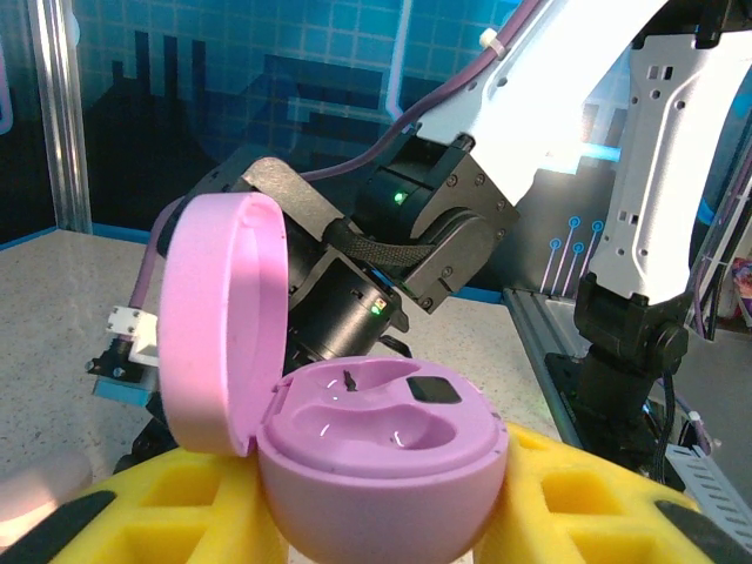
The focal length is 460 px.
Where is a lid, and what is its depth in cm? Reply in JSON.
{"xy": [223, 302], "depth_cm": 5.2}
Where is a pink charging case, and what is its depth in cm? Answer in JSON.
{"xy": [382, 451], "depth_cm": 5.9}
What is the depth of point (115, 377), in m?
0.250
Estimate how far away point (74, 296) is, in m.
0.526
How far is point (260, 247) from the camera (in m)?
0.085
